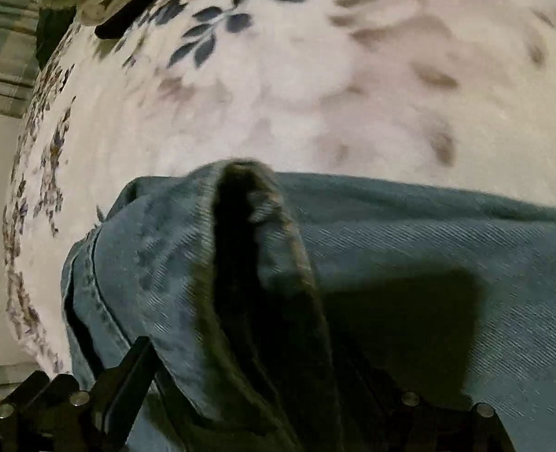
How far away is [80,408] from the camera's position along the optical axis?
0.168ft

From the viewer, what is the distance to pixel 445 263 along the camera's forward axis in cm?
8.7

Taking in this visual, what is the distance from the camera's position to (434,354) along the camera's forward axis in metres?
0.088

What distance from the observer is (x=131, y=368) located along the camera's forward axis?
3.00 inches

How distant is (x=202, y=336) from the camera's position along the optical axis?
78 mm
